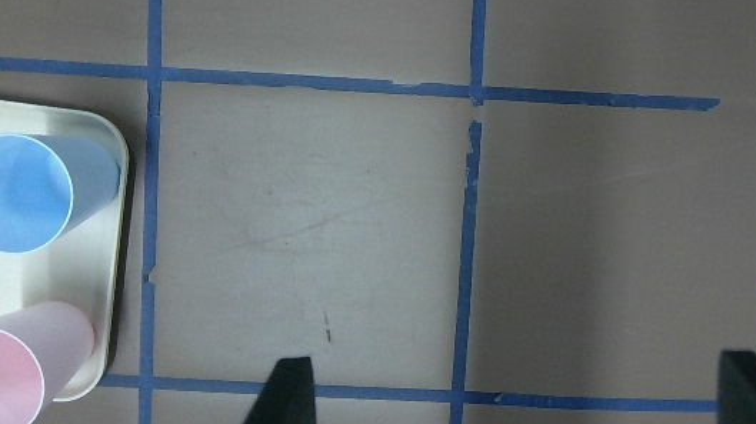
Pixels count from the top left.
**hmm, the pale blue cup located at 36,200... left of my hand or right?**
left

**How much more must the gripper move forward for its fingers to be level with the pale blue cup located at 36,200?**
approximately 31 centimeters

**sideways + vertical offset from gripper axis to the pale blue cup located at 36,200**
32 centimeters to the left and 3 centimeters down

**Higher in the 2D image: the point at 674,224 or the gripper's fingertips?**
the point at 674,224

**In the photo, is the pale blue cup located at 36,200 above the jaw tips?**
yes

